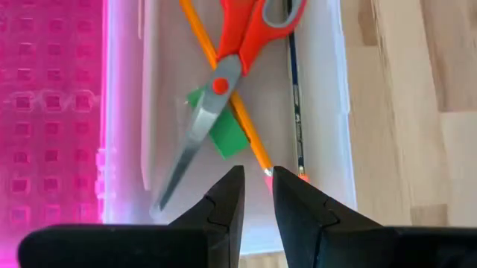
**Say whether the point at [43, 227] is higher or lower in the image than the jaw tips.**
Lower.

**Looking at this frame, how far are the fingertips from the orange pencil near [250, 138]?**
4.7cm.

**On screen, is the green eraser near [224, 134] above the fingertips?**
Yes.

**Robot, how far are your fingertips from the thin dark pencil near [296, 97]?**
8.1cm.

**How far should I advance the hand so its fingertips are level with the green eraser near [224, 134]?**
4.7cm.

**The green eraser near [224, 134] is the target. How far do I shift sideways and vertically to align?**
Left 2.0cm, up 0.5cm.

